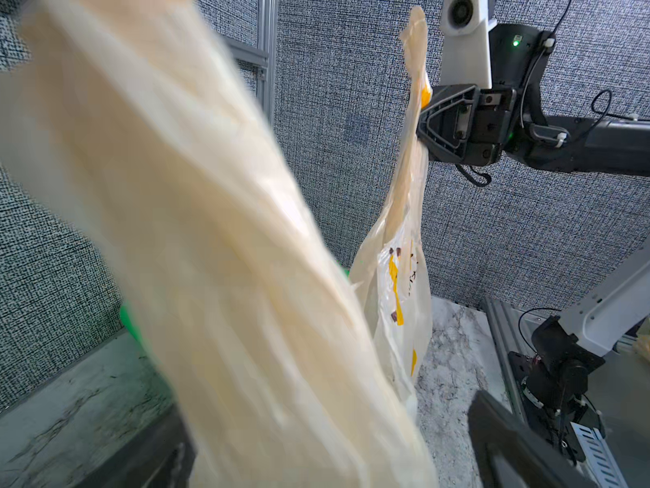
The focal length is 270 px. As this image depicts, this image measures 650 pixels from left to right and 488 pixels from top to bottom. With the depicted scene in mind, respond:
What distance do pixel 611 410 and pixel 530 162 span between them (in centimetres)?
51.8

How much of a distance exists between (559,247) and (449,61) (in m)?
0.644

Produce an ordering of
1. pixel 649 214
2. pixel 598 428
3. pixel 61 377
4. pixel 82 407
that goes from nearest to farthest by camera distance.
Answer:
1. pixel 82 407
2. pixel 61 377
3. pixel 598 428
4. pixel 649 214

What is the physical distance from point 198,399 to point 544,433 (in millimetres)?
582

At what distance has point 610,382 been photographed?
1.836 ft

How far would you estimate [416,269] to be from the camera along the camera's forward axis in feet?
0.831

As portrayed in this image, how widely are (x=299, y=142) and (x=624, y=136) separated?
0.658 meters

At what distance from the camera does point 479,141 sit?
0.860 feet

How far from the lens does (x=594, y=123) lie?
0.306 metres

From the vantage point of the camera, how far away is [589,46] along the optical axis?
0.533 meters

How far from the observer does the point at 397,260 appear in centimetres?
22.4

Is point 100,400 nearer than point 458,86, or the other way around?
point 458,86

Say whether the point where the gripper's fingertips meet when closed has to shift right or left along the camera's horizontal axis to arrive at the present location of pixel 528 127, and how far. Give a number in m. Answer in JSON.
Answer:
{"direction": "right", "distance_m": 0.229}

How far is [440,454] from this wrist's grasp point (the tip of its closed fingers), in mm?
415

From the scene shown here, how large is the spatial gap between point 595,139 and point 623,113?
1.351 ft

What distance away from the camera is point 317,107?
2.427ft

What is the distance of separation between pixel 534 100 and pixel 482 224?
1.502 feet

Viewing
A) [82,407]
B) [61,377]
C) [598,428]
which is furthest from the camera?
[598,428]

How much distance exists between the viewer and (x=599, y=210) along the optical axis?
0.616 meters

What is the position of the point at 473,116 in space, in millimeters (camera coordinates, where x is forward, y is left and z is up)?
(260, -142, 115)

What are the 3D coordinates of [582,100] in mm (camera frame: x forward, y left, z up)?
(563, -540, 282)

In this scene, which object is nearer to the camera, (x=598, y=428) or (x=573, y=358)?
(x=573, y=358)

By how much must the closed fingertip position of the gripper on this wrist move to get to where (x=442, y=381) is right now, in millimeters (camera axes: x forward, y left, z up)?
(407, -218, -189)

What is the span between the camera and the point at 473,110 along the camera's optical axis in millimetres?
259

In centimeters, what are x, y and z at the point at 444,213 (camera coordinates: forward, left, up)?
(73.1, -32.4, 7.7)

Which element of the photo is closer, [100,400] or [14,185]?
[14,185]

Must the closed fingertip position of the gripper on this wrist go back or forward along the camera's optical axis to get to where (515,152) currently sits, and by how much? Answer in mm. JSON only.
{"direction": "forward", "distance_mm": 230}
